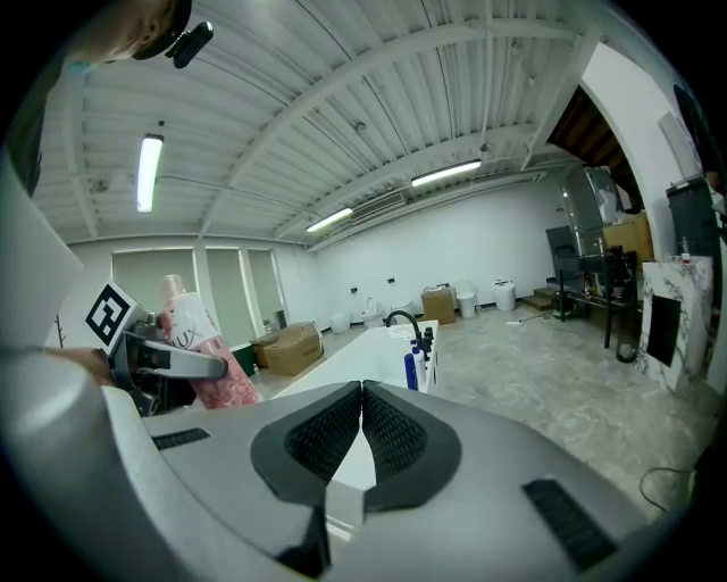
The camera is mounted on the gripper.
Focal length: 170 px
[request] I want to know how far the spot at pixel (461, 324) is from the camera.
[reply] 2.84m
[request] What is the true 3D distance from the spot at pixel (341, 206) to the spot at pixel (434, 263)?
[reply] 2.45m
[request] Let me know the depth of the spot at pixel (491, 282).
[reply] 3.27m
[request] Find the distance between the spot at pixel (490, 247) and the camera.
[reply] 3.19m
[request] I want the one farther from the camera, the spot at pixel (341, 206) or the spot at pixel (266, 160).
[reply] the spot at pixel (341, 206)
[request] Estimate how far from the lens the spot at pixel (434, 263) is.
[reply] 3.75m
[request] How far does the spot at pixel (483, 168) lie from the point of view of this shot?
[reply] 2.65m
